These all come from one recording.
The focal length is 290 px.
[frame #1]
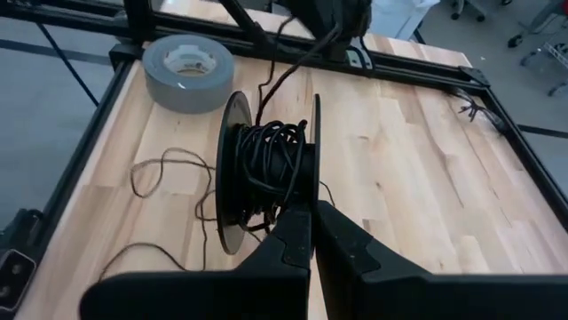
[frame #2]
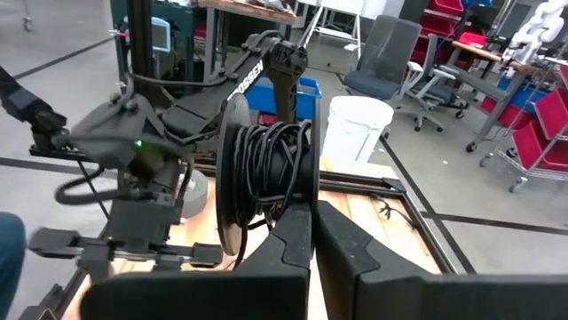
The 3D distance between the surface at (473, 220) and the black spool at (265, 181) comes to 2561 millimeters.
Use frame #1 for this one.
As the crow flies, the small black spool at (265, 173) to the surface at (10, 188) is 1374 millimeters.
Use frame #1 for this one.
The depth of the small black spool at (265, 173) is 119 millimeters.
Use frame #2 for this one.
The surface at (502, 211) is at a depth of 2370 millimeters.
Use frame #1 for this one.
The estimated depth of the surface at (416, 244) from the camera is 387 millimeters.
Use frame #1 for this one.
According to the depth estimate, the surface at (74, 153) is 362 millimeters from the camera.
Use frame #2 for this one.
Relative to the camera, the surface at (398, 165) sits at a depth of 2668 millimeters.
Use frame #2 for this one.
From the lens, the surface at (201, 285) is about 34 millimeters away.
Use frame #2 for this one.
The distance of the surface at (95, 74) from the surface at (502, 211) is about 4043 millimeters.
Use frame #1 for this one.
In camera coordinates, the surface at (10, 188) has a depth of 1049 millimeters.
